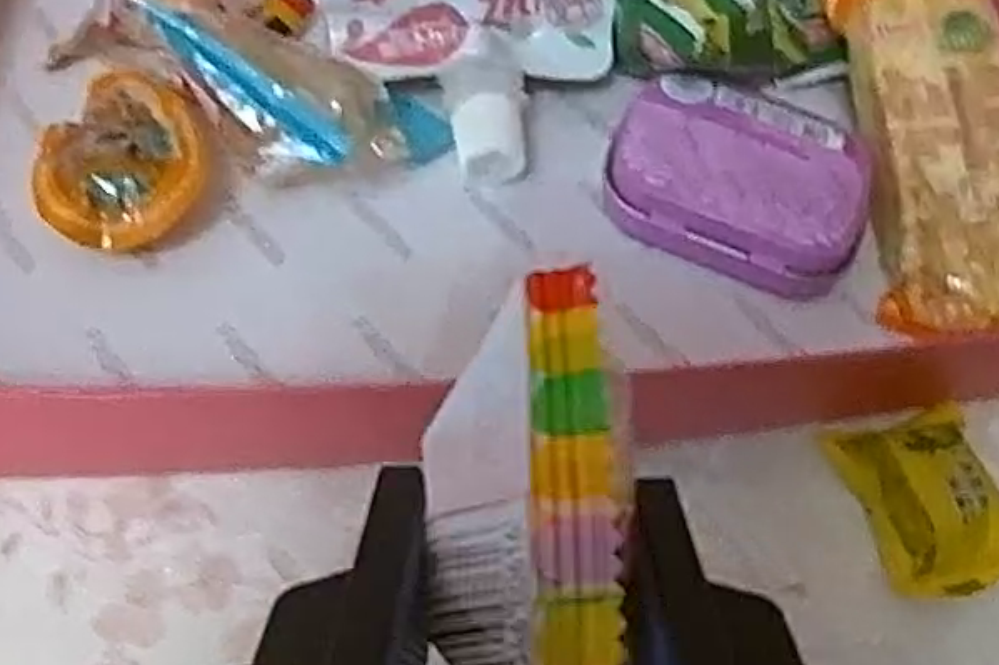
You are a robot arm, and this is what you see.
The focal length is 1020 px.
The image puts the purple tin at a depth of 0.214 m.
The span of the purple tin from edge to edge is 0.058 m.
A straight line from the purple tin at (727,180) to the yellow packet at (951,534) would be 0.088 m long.
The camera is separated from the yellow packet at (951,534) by 0.165 m.
